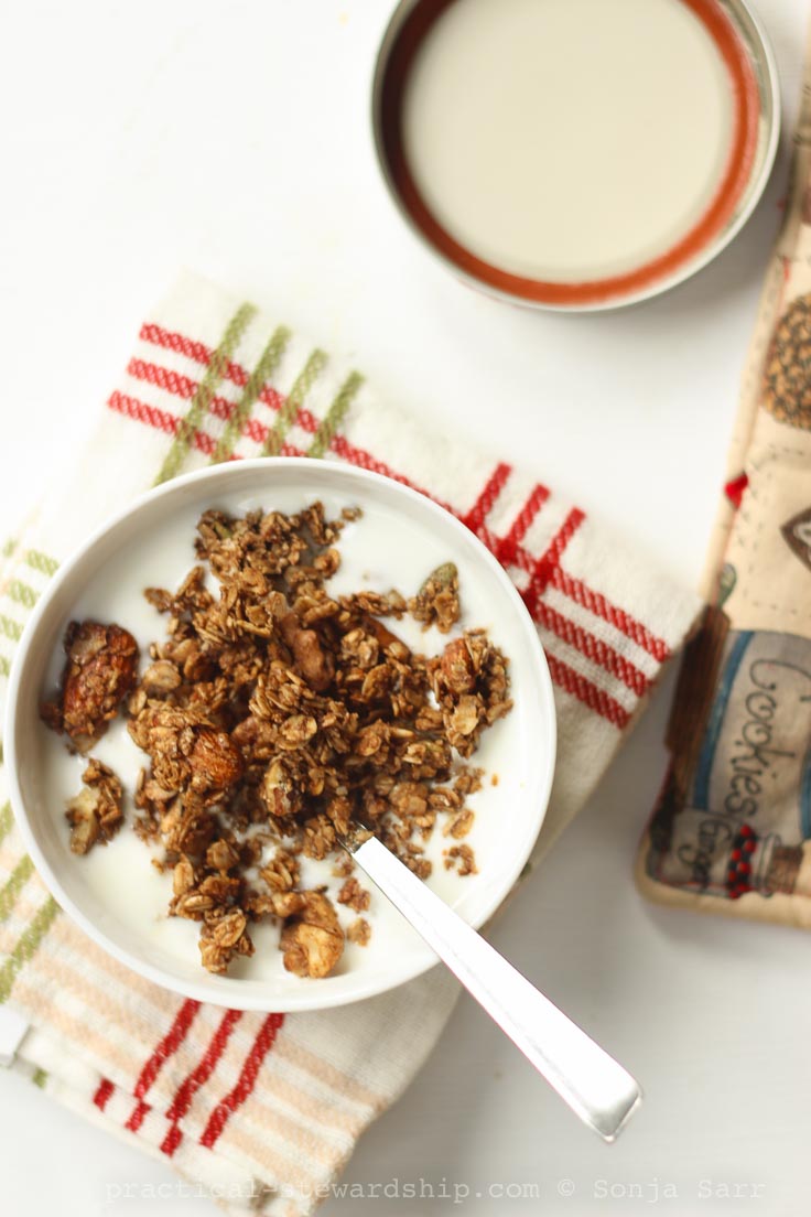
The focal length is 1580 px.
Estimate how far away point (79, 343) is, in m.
0.39
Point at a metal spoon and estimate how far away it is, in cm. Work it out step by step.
Position in the image: (506, 995)
Edge pixels: (348, 832), (627, 1120)
Apparent span = √((627 − 348)² + (1120 − 832)²) = 401 px
Actual span ≈ 8.1 cm
Distance = focal length × actual span / apparent span = 1580 × 8.1 / 401 = 31.9 cm
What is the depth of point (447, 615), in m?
0.35
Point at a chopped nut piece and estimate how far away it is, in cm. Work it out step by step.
Position in the image: (93, 680)
Edge pixels: (74, 744), (110, 626)
Apparent span = √((110 − 74)² + (744 − 626)²) = 123 px
Actual span ≈ 2.7 cm
Distance = focal length × actual span / apparent span = 1580 × 2.7 / 123 = 34.7 cm
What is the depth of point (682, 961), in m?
0.40
